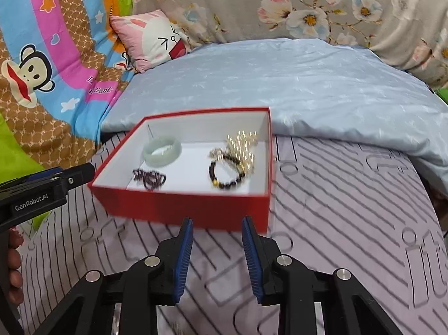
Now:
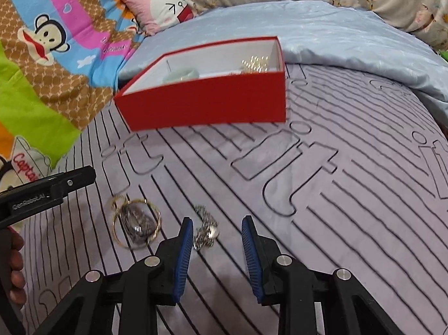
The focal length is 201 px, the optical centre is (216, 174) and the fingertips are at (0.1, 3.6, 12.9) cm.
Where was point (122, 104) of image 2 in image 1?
[97, 193]
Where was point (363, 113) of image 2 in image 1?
[353, 214]
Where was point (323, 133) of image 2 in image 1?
[305, 251]
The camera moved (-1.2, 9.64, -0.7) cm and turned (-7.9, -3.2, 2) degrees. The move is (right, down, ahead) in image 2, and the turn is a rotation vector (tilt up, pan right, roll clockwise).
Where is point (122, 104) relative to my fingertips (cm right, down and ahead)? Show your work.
Match in image 1: (97, 193)
Lens distortion: too large to triangulate
Depth ≈ 24.8 cm
Right of the camera ≈ -13.2 cm
Down from the camera ≈ -9.8 cm
From the fingertips = (right, down, depth) - fingertips = (-13.2, -9.8, 24.8) - (0.1, 3.6, 12.9) = (-13.3, -13.4, 11.9) cm
Would closing now pinch that exact spot? no
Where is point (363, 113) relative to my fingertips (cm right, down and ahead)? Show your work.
Match in image 1: (353, 214)
Lens distortion: too large to triangulate
Depth ≈ 20.4 cm
Right of the camera ≈ 19.4 cm
Down from the camera ≈ -8.1 cm
From the fingertips = (right, down, depth) - fingertips = (19.4, -8.1, 20.4) - (0.1, 3.6, 12.9) = (19.3, -11.7, 7.5) cm
Would closing now pinch that exact spot? no
